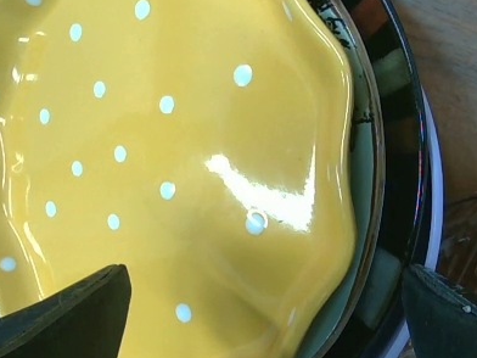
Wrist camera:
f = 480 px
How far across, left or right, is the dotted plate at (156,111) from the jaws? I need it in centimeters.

left 4.1

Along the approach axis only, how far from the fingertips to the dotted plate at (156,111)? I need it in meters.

0.064

